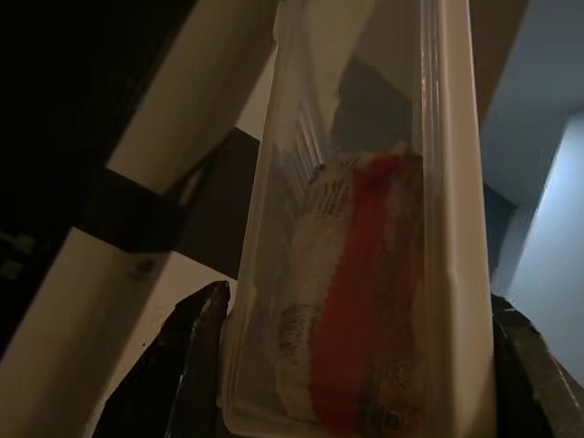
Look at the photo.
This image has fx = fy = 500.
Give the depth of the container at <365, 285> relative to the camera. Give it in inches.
3.9
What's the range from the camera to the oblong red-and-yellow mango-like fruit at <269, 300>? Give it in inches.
oblong red-and-yellow mango-like fruit not visible
